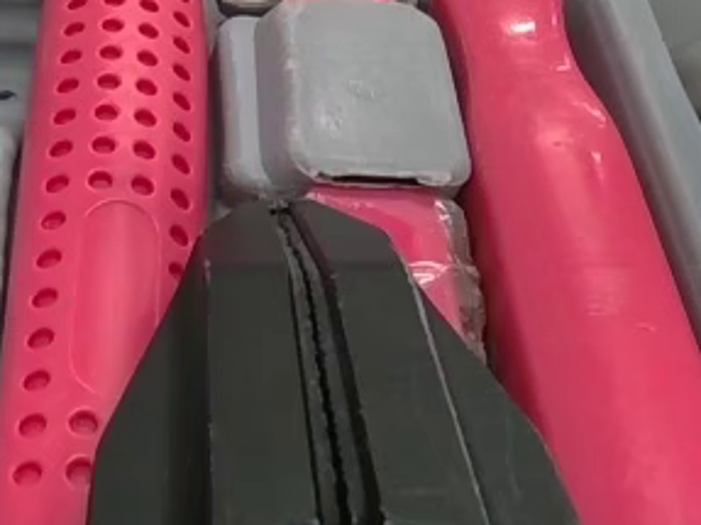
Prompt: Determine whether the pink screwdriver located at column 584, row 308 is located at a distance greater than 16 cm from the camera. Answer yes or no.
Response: No.

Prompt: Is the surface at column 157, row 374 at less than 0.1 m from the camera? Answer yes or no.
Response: Yes.

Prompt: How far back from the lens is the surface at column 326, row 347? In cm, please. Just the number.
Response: 7.1

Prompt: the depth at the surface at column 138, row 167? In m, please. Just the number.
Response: 0.102

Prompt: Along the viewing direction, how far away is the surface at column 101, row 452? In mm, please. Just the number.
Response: 65

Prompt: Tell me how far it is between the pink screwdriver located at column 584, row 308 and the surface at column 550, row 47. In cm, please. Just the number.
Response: 3.9

